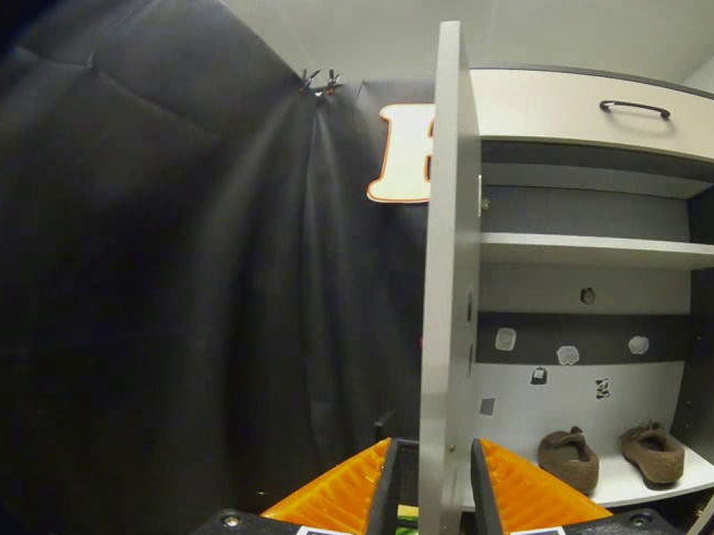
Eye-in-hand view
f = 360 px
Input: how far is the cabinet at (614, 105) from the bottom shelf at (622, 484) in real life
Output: 26.7 inches
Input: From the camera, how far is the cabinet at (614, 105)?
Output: 13.3 inches
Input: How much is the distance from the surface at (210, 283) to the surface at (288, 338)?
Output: 10.4 inches
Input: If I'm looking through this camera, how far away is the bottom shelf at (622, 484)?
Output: 13.1 inches
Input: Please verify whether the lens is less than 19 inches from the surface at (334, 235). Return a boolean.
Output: false
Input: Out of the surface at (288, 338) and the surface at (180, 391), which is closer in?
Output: the surface at (180, 391)
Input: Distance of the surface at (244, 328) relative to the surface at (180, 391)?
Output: 7.7 inches
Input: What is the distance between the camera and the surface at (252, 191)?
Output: 25.6 inches
